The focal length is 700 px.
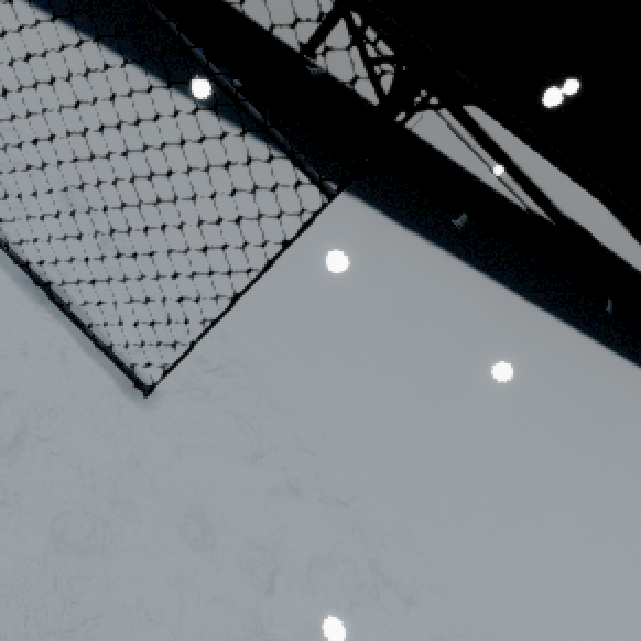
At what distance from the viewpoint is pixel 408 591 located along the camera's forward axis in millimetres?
3869

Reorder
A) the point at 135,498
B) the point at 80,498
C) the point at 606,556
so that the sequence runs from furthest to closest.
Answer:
the point at 606,556 → the point at 135,498 → the point at 80,498

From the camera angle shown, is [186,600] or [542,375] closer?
[186,600]

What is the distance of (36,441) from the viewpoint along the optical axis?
281 cm

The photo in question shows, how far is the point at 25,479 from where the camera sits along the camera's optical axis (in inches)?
105

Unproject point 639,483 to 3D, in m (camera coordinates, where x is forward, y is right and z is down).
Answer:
(7.60, 3.21, 1.71)

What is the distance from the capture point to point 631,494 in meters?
7.27

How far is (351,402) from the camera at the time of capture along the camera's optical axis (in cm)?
488

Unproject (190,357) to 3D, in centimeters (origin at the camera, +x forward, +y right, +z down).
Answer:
(383, -73, 22)

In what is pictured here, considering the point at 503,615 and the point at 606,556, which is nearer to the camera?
the point at 503,615

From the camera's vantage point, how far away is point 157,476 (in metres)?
3.14

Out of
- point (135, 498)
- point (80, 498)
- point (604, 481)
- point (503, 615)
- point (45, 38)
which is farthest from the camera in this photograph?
point (604, 481)

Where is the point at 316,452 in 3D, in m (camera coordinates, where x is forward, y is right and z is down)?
(4.14, -0.04, 0.79)

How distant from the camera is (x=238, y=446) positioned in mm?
3628

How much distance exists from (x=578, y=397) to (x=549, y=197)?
4915mm

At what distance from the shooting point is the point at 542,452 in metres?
6.48

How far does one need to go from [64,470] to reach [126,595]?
583mm

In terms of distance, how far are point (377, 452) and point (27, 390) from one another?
2.50 metres

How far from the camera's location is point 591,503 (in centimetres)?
650

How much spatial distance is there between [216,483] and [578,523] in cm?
387

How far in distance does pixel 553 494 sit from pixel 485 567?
64.8 inches

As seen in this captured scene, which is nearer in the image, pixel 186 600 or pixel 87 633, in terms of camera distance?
pixel 87 633

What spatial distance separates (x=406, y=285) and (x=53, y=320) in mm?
4032
